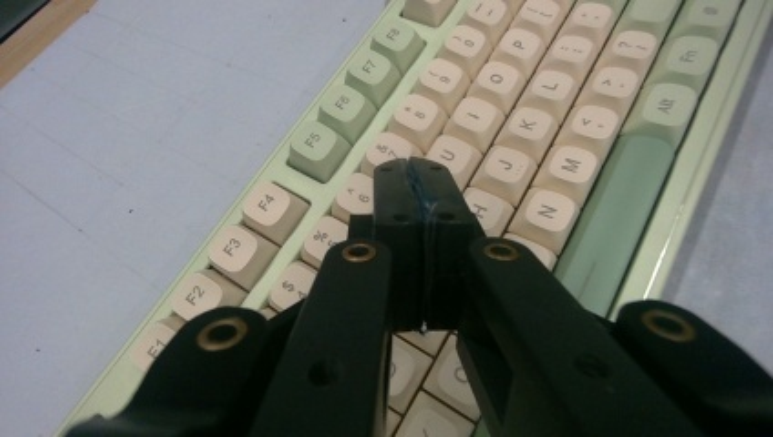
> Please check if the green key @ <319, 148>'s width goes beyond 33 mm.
No.
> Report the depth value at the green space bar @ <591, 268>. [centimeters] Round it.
Around 12 cm.
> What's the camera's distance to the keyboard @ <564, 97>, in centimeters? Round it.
Around 14 cm.
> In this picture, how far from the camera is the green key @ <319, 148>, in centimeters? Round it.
Around 14 cm.
